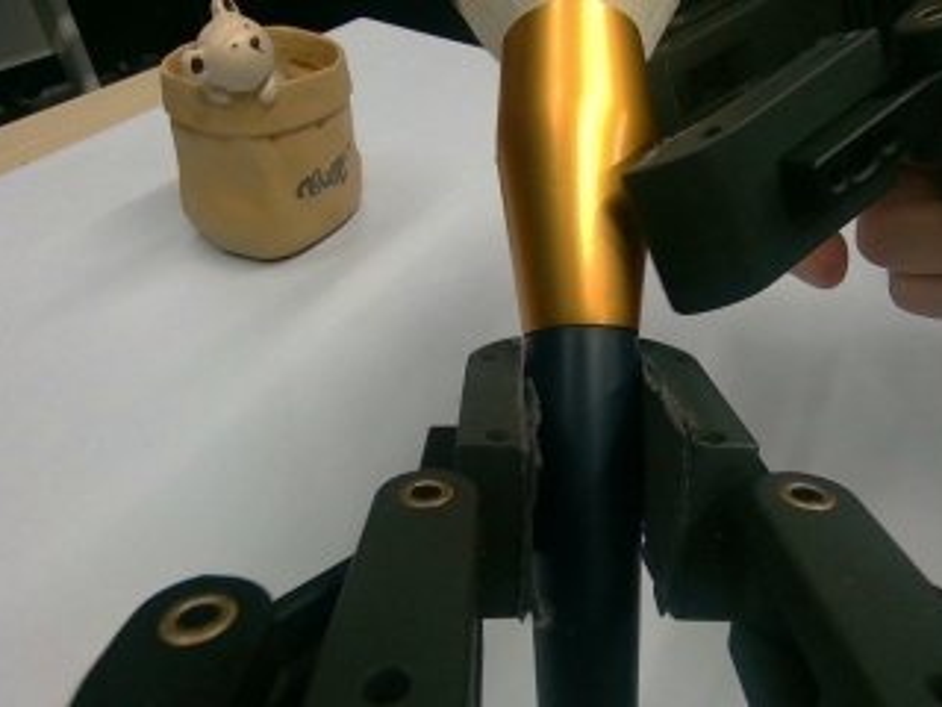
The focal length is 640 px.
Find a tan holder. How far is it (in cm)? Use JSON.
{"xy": [266, 154], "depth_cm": 26.2}
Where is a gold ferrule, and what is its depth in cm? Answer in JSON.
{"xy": [575, 107], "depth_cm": 8.9}
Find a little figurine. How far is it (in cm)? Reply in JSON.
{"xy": [228, 63], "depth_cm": 23.0}
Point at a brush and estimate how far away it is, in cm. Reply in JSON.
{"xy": [569, 45], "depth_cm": 9.0}
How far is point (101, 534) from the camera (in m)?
0.20
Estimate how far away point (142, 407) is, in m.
0.23
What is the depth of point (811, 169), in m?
0.09
